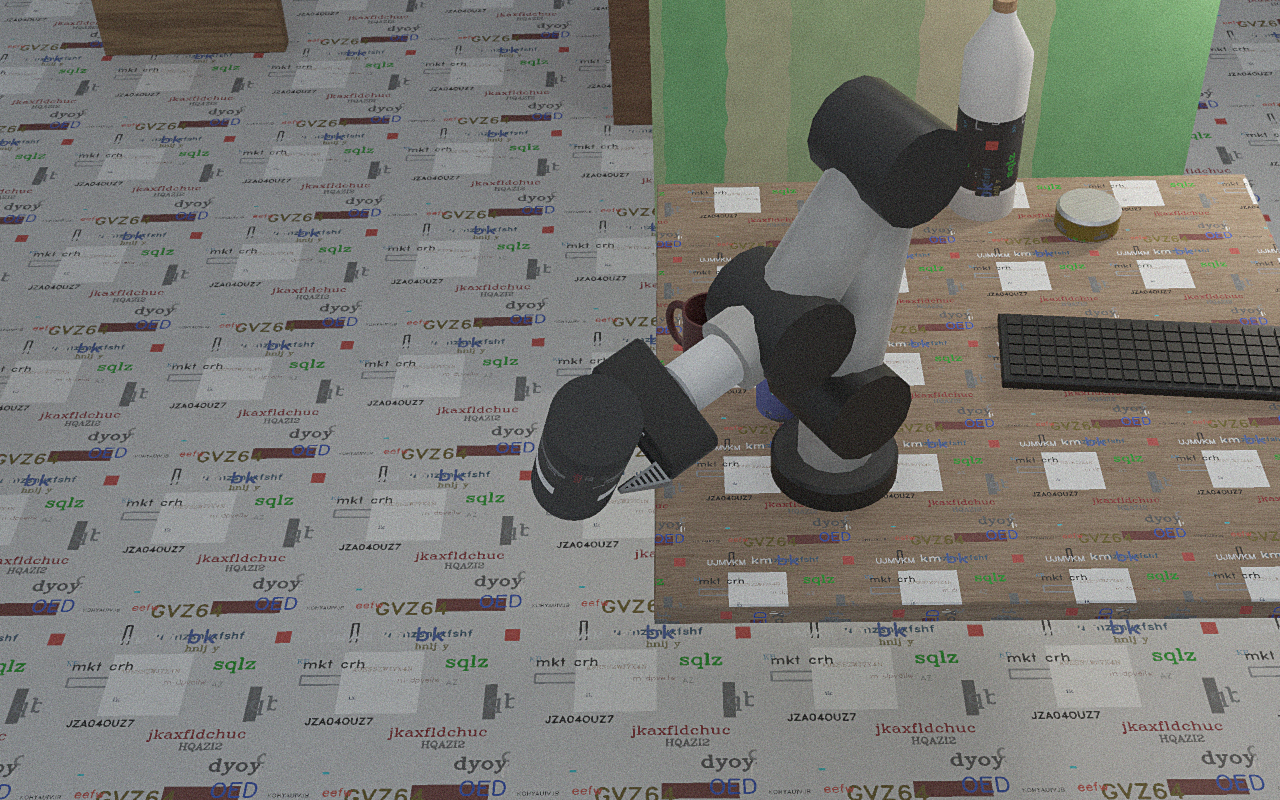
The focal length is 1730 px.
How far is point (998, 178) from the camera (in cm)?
228.9
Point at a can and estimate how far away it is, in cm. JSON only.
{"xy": [1087, 215], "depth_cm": 227.8}
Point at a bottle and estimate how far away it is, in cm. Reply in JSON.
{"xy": [585, 446], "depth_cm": 158.1}
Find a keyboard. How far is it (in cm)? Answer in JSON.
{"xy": [1140, 357], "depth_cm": 208.7}
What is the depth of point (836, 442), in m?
1.851
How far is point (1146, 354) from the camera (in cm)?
209.1
